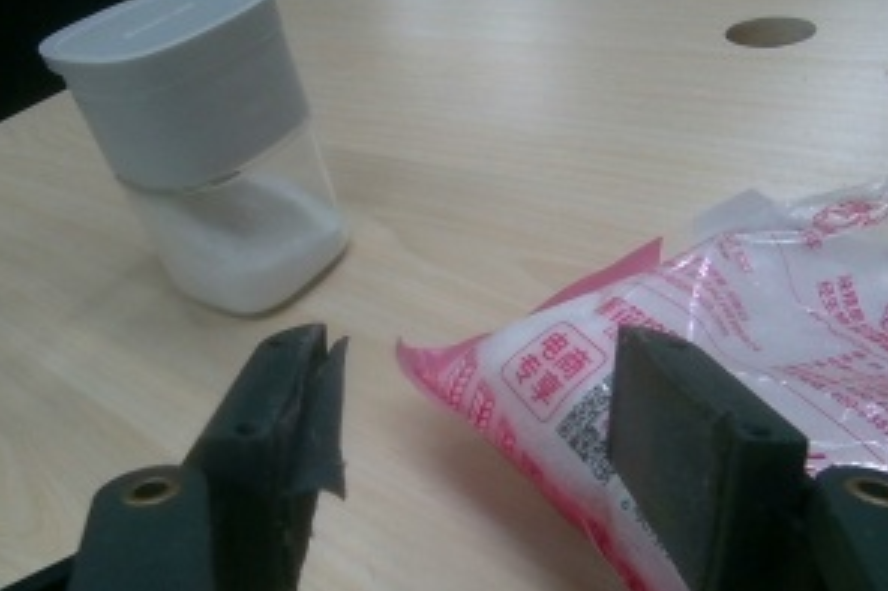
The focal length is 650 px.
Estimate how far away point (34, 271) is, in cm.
35.4
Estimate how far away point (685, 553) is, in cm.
7.8
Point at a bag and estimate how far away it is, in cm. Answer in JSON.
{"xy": [856, 313], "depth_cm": 17.4}
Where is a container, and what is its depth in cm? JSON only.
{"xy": [202, 133], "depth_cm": 22.8}
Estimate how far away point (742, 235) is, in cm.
19.4
